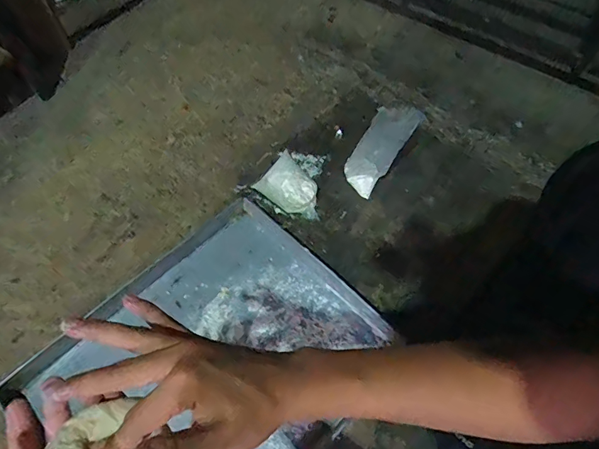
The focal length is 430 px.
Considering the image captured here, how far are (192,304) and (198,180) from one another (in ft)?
0.938

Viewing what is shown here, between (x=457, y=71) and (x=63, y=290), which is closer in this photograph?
(x=63, y=290)

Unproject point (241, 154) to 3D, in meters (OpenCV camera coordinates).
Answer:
(-0.132, -0.159, 0.964)

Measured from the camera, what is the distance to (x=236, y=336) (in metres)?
0.735

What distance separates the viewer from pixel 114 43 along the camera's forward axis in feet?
3.904

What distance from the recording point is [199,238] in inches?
33.37

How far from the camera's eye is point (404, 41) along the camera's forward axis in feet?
3.753

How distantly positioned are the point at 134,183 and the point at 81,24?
53.7cm

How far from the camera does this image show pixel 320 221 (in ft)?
2.848

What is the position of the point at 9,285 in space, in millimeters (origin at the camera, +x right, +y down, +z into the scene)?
(-547, 116, 804)

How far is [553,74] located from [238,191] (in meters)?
0.866

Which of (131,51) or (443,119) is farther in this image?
(131,51)

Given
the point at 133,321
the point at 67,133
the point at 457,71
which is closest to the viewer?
the point at 133,321

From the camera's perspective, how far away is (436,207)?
906mm

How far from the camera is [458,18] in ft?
3.875

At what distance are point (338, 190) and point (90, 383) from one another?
68.6 centimetres

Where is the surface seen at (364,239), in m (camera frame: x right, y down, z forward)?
(0.130, 0.029, 0.848)

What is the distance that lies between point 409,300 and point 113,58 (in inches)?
39.87

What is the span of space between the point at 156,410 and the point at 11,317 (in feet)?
2.114

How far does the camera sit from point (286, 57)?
1125 mm

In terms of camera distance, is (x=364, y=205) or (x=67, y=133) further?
(x=67, y=133)

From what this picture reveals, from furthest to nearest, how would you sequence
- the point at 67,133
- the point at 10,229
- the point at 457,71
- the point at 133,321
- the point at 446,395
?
the point at 457,71, the point at 67,133, the point at 10,229, the point at 133,321, the point at 446,395

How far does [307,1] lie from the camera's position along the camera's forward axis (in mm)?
1336
